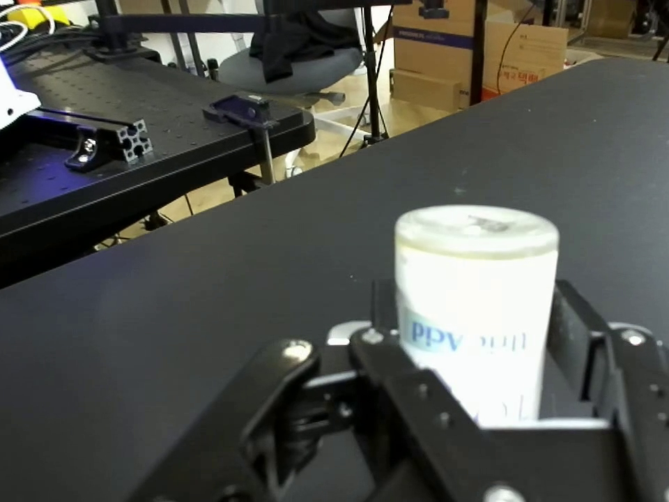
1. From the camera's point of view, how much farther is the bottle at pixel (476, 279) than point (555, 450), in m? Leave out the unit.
0.045
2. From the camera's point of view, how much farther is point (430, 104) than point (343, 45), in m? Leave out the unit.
0.717
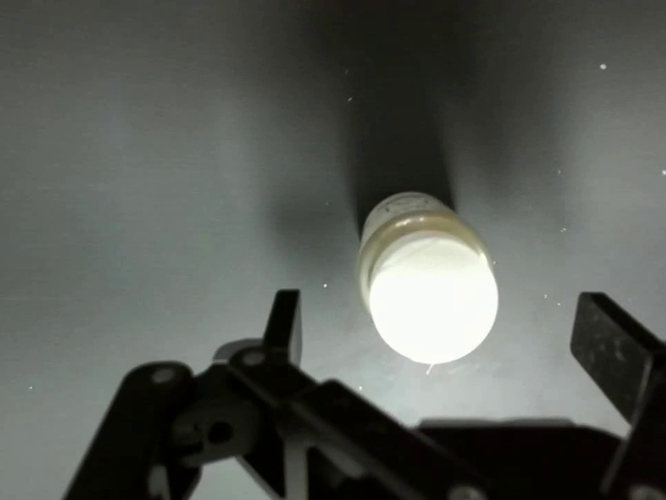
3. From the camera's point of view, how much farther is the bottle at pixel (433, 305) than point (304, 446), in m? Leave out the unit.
0.092
